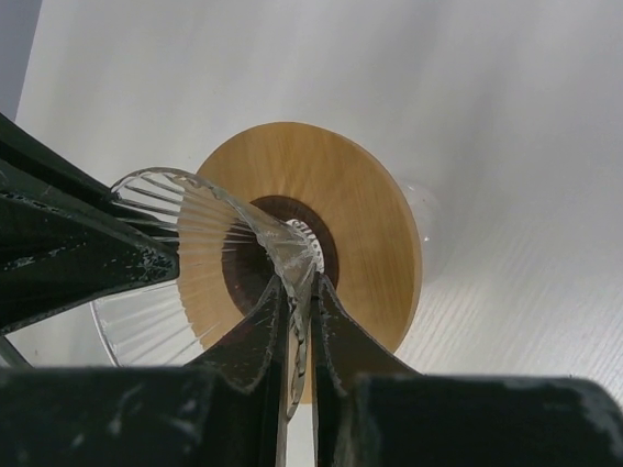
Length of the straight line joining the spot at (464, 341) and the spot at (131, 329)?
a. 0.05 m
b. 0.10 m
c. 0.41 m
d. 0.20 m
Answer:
d. 0.20 m
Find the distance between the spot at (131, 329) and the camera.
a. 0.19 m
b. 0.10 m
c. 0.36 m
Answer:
a. 0.19 m
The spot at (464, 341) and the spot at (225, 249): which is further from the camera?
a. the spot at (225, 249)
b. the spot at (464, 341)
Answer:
b. the spot at (464, 341)
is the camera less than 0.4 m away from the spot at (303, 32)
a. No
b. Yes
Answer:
b. Yes
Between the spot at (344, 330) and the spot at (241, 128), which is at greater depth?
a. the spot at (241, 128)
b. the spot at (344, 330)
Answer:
a. the spot at (241, 128)
